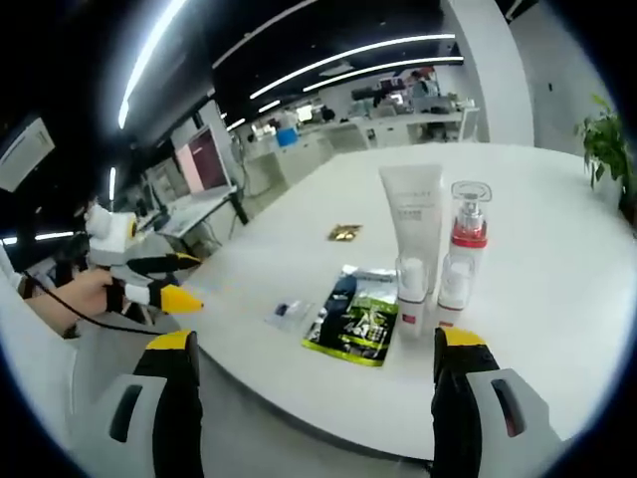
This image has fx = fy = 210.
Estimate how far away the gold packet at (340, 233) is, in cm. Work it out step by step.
True size ≈ 6.5 cm
Endpoints: (329, 233), (357, 233)
Apparent size = 357 - 329 = 28 px
Depth = focal length * true size / apparent size = 210 * 6.5 / 28 = 48.8 cm
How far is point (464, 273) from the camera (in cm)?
13.7
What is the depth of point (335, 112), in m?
4.05
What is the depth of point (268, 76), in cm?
339.8
